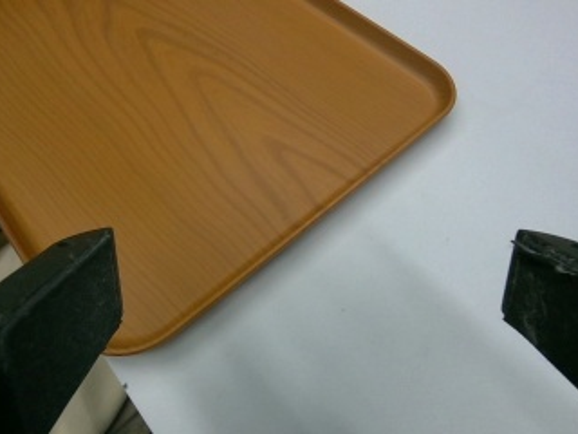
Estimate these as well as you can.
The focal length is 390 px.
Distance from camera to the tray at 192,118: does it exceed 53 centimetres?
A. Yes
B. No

B

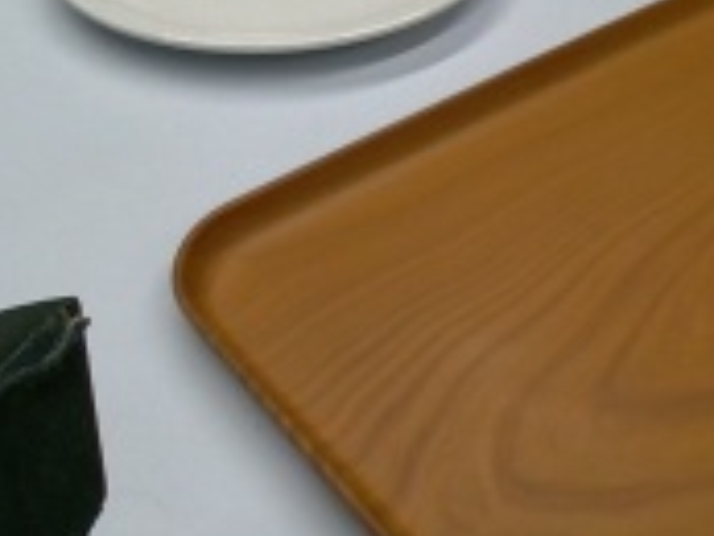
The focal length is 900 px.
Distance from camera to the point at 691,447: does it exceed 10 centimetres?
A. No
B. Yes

B

